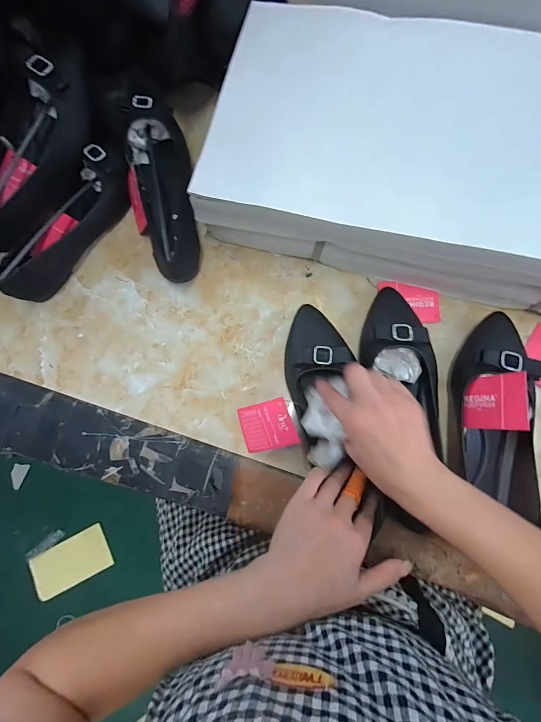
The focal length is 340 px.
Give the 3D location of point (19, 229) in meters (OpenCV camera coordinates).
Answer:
(-0.319, -0.167, 0.432)

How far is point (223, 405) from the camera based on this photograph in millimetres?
425

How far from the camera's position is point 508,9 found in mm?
403

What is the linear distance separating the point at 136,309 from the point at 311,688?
1.379 feet

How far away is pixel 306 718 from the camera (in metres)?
0.182

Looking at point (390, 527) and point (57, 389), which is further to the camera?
point (57, 389)

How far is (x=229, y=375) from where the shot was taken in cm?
43.1

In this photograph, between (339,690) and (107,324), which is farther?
(107,324)

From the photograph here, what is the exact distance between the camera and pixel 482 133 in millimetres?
414

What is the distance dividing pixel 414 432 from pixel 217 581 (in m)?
0.221

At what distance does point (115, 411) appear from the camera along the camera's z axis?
43.3 cm

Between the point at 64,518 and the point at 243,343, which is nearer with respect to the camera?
the point at 243,343

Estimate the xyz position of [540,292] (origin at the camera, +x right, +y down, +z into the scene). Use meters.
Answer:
(0.299, -0.075, 0.376)

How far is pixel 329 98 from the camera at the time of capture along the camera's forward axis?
0.446 m

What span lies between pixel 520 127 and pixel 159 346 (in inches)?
19.86

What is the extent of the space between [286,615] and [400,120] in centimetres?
57.5

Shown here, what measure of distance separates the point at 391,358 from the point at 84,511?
1254mm

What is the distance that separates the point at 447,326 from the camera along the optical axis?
42.2 cm

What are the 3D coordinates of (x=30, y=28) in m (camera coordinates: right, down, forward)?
(-0.326, -0.451, 0.461)

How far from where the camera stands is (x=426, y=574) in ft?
1.251

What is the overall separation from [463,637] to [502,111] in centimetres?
62.9

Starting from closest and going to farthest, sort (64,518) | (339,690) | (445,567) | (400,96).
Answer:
(339,690), (445,567), (400,96), (64,518)

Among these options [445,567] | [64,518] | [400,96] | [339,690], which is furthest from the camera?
[64,518]
